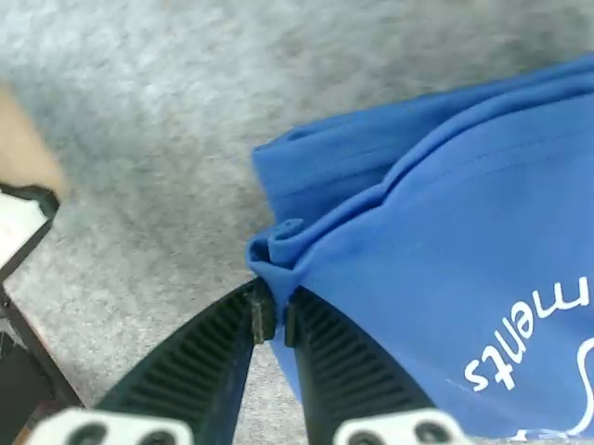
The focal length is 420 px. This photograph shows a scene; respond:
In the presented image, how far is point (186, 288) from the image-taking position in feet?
0.646

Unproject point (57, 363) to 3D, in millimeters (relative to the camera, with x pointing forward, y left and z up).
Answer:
(226, 134, -76)

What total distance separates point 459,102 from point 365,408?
0.100 meters

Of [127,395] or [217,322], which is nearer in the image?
[127,395]

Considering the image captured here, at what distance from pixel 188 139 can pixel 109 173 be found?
3.7 centimetres

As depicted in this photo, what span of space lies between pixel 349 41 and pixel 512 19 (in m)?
0.053

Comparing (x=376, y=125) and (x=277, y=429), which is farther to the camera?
(x=277, y=429)

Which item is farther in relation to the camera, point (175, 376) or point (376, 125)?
point (376, 125)

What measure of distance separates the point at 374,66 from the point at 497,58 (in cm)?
4.1

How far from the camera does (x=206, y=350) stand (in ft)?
0.323

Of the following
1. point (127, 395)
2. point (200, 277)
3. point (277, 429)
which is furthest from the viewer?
point (277, 429)

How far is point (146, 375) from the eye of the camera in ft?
0.288

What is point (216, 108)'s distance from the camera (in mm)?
155

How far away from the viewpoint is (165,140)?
0.530ft

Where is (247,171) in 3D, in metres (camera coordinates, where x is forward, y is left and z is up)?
(0.167, 0.023, 0.021)

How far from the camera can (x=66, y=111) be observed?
0.156m

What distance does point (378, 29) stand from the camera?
140 mm

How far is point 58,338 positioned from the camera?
0.708 feet

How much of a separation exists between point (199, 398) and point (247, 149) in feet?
0.329

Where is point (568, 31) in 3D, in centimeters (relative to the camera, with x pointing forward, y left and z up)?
(13.8, -8.7, 6.3)

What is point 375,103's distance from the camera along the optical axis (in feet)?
0.496

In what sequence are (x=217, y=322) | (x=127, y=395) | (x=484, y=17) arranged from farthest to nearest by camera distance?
(x=484, y=17)
(x=217, y=322)
(x=127, y=395)
